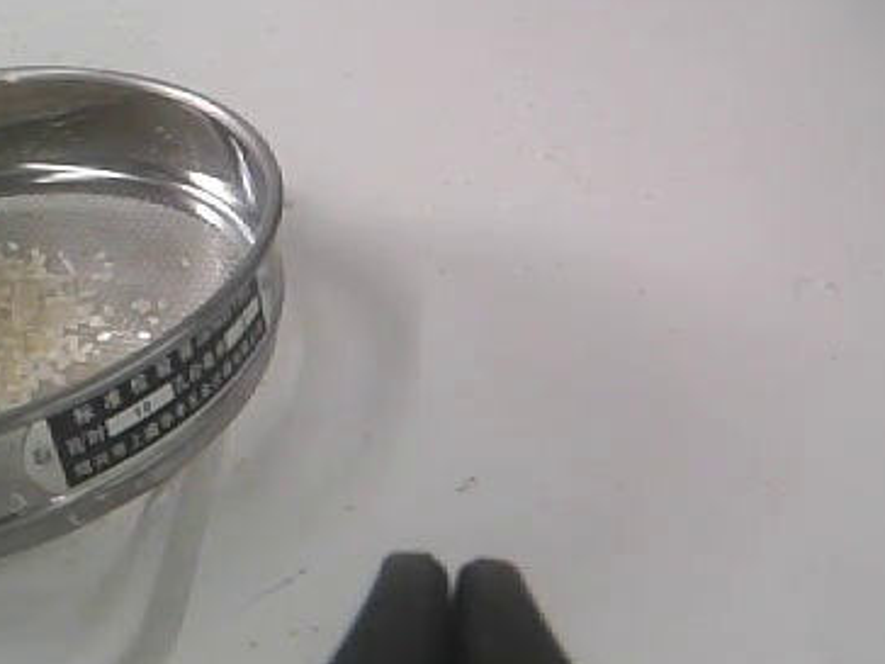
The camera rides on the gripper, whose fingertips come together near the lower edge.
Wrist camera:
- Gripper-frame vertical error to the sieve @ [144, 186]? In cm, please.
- Move 3.5 centimeters down.
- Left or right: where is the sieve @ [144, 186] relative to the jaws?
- left
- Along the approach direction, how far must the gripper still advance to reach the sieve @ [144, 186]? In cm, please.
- Still 33.8 centimeters.
